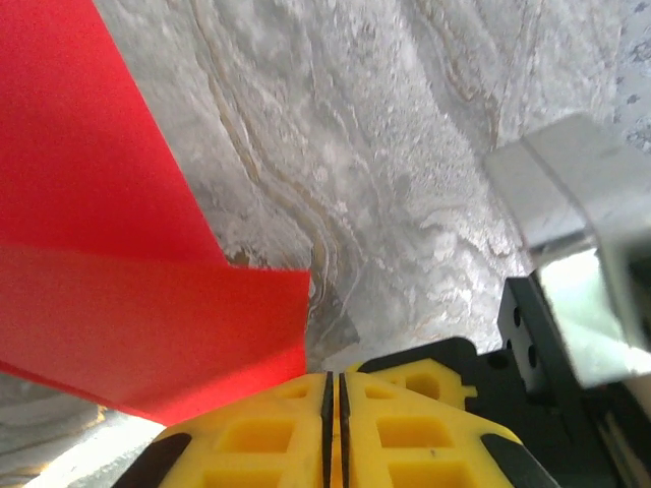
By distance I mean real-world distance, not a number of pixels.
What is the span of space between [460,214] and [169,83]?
163mm

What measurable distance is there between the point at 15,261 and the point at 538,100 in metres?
0.33

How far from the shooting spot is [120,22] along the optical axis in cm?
8.7

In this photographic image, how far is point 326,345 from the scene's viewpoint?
147 millimetres

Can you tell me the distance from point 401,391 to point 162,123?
8.2 cm

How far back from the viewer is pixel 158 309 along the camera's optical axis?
3.59 inches

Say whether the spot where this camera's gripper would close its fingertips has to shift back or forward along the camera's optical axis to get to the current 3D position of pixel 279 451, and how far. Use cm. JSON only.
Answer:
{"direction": "back", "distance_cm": 2.3}

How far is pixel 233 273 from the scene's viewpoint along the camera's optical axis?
11.1 centimetres

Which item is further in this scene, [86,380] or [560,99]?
[560,99]

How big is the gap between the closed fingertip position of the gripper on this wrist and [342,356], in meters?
0.06

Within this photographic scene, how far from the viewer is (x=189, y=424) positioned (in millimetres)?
67

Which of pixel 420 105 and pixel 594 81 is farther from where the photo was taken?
pixel 594 81

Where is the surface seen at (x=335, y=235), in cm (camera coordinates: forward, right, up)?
(14.5, 0.2, 0.3)

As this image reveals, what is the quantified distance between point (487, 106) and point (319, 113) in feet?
0.46

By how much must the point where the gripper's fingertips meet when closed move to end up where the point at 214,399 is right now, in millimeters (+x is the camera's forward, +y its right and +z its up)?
(15, -33, -7)

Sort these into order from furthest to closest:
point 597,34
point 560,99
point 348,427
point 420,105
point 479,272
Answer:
point 597,34, point 560,99, point 479,272, point 420,105, point 348,427

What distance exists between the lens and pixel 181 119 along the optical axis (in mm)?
100

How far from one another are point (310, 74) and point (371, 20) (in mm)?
41

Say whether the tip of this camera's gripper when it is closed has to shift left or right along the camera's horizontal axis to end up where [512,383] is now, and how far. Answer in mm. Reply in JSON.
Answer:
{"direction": "right", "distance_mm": 49}

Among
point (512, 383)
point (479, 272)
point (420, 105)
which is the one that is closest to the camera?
point (512, 383)

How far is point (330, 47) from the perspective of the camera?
0.14 metres

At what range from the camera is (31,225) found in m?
0.07

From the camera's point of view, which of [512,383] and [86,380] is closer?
[86,380]

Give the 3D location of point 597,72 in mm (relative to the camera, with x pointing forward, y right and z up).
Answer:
(424, 287, 185)

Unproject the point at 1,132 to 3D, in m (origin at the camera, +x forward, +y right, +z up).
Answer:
(0.069, -0.057, 0.019)

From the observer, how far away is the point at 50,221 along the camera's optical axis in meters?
0.07
